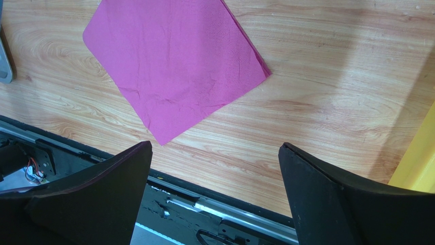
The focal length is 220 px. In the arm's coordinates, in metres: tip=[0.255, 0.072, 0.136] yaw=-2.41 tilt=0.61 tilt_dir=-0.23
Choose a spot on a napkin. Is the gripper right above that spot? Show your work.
Napkin: pixel (173, 66)
Spot straight below the gripper: (254, 98)
Offset right in the picture ≈ -0.106 m
Offset up in the picture ≈ 0.031 m
Picture right, in the arm's axes = (cos(yaw), sin(yaw)) = (cos(-2.41), sin(-2.41)) = (-0.744, -0.668)
Picture up, in the arm's axes = (-sin(yaw), cos(yaw)) = (0.668, -0.744)
Move = offset right * picture right + offset up * picture up = -0.106 * (-0.744, -0.668) + 0.031 * (0.668, -0.744) = (0.100, 0.048) m
Target = tip + move = (0.255, 0.072) + (0.100, 0.048) = (0.355, 0.120) m
Distance to move = sqrt(0.100^2 + 0.048^2) = 0.111 m
Lined up (within 0.02 m)? 0.111 >= 0.02, so no
